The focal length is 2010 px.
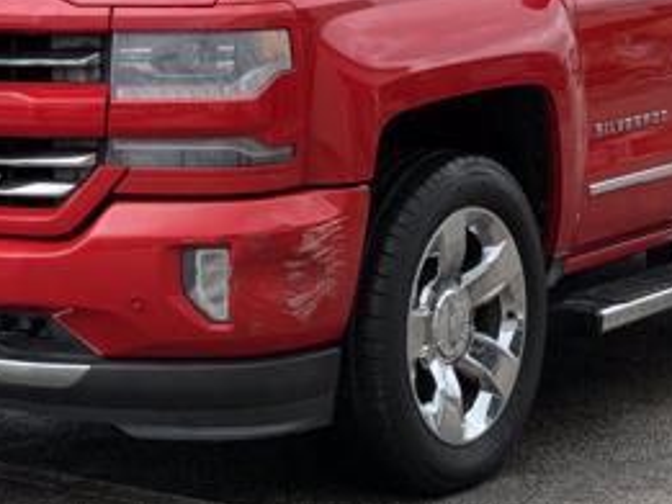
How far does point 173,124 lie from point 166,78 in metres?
0.10

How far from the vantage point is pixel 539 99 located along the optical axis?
16.9ft

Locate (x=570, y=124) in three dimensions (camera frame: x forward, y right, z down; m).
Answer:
(5.17, 0.60, -0.33)

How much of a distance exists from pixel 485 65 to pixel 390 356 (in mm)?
755

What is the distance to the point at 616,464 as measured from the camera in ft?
17.2

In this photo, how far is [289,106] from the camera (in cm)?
431

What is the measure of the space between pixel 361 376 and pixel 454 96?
72 centimetres

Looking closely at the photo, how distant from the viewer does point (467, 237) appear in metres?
4.93

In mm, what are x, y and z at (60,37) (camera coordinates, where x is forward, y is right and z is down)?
(4297, -593, -462)

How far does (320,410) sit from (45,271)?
2.33 feet

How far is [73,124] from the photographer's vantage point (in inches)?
168

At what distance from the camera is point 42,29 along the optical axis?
14.0 ft

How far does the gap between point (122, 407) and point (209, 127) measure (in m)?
0.65

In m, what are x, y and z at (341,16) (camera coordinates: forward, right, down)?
(4.45, 0.01, -0.52)

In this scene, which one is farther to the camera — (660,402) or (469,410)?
(660,402)

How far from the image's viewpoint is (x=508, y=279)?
5.03 m

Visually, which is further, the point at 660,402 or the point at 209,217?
the point at 660,402

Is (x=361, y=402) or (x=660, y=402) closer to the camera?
(x=361, y=402)

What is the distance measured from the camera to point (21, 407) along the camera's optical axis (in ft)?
14.7

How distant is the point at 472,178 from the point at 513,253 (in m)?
0.29

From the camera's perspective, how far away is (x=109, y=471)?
203 inches
